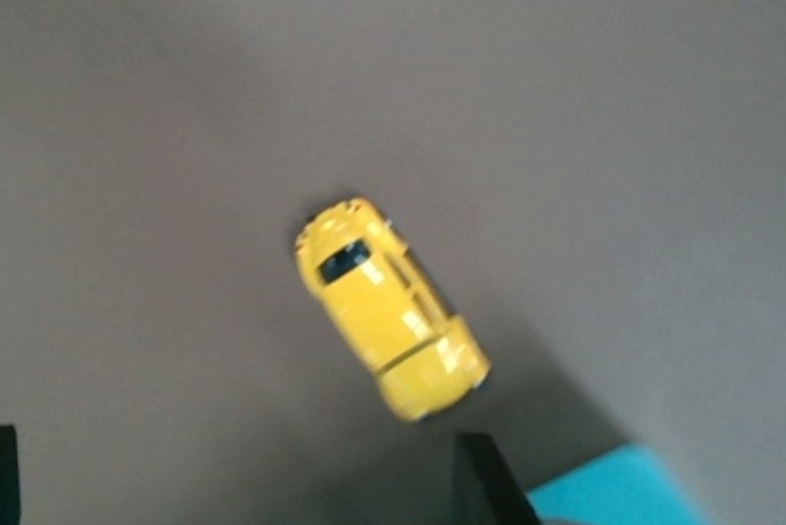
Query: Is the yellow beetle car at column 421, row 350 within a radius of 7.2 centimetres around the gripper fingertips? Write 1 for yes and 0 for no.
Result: 0
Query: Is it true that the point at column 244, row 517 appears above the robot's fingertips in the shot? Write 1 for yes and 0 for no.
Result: 0
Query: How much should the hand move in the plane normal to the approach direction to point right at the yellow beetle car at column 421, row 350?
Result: right 6.9 centimetres; down 3.5 centimetres
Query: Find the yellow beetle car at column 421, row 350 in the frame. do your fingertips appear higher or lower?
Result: lower
